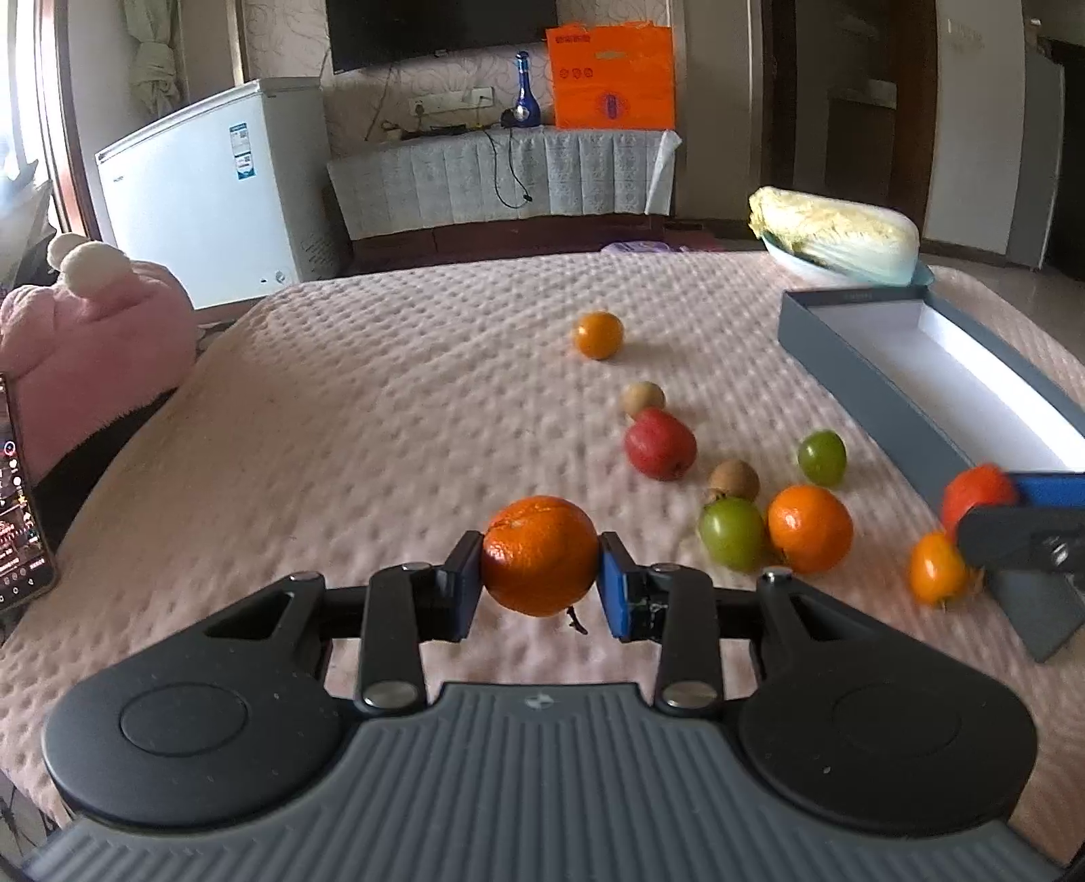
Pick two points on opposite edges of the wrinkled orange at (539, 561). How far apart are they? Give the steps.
Actual size: about 3.6 cm
Edges: (536, 616), (544, 496)
Size in pixels = sqrt((544 - 536)^2 + (616 - 496)^2) = 120 px
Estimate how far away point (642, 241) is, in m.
1.676
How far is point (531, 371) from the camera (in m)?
0.345
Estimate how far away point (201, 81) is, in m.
1.515
